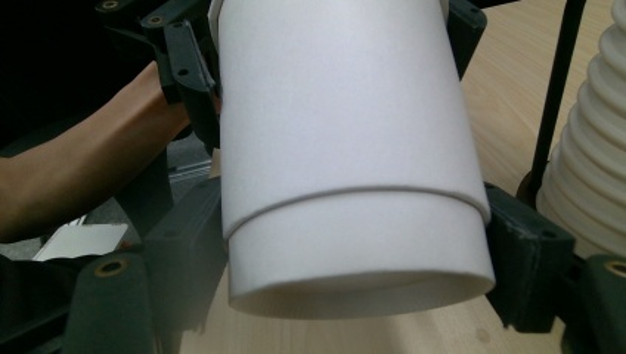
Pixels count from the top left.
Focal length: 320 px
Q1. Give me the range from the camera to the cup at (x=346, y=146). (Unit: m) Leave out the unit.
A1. 0.057

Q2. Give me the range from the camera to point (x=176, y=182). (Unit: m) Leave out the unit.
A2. 1.361

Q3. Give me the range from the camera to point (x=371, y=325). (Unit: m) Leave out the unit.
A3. 0.163

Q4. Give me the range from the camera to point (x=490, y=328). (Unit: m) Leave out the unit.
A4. 0.152

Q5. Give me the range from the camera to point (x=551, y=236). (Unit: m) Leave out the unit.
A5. 0.061

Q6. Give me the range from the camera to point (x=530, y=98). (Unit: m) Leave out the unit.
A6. 0.279

